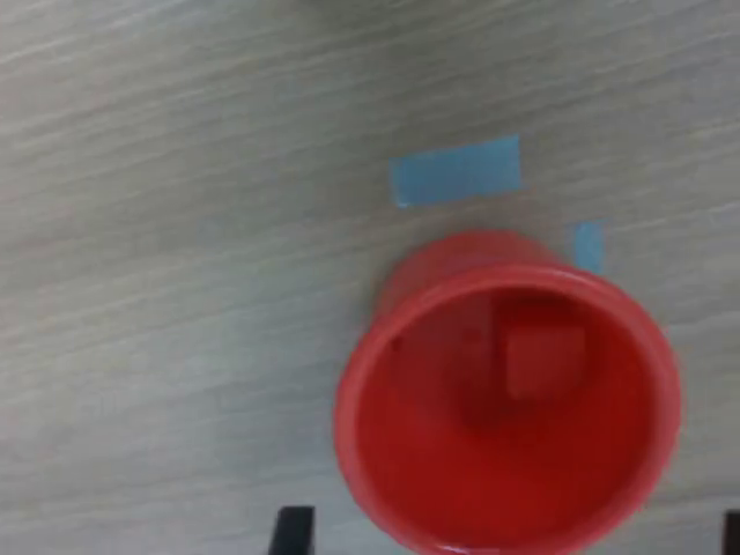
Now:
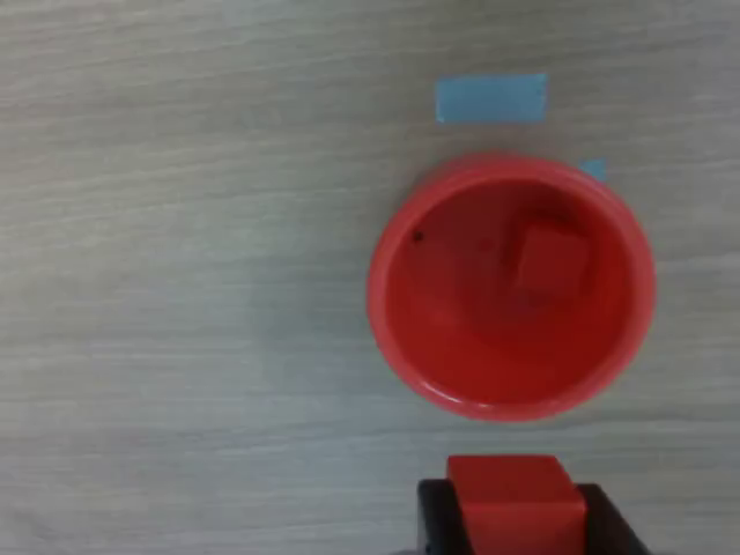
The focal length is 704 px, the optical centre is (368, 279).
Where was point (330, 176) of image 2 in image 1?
[285, 285]
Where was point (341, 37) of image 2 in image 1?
[271, 129]
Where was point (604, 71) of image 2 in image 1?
[583, 121]
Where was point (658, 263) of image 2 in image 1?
[682, 326]
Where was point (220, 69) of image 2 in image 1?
[137, 186]
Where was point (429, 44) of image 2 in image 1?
[374, 122]
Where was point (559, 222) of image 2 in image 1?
[559, 306]
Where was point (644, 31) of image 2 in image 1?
[624, 70]
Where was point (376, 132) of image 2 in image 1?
[330, 228]
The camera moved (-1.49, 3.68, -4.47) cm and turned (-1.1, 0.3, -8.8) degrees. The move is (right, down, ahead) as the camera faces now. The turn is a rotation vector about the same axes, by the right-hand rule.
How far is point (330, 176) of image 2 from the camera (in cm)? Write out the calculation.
In image 1: (285, 285)
Lens distortion: small
Corrected for the turn = (285, 285) rotated by (1.1, -0.3, 8.8) degrees = (282, 258)
Parallax in y = 258 - 176 = 82 px
Pixels from centre = 258 - 279 = -21 px
Depth = (focal length * move down - pixels from centre * move ahead) / parallax = (704 * 3.68 - (-21) * (-4.47)) / 82 = (2590.72 - 93.87) / 82 = 2496.85 / 82 = 30.4 cm
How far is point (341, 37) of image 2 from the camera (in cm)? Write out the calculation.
In image 1: (271, 129)
Lens distortion: small
Corrected for the turn = (271, 129) rotated by (1.1, -0.3, 8.8) degrees = (292, 101)
Parallax in y = 101 - 37 = 64 px
Pixels from centre = 101 - 279 = -178 px
Depth = (focal length * move down - pixels from centre * move ahead) / parallax = (704 * 3.68 - (-178) * (-4.47)) / 64 = (2590.72 - 795.66) / 64 = 1795.06 / 64 = 28.0 cm
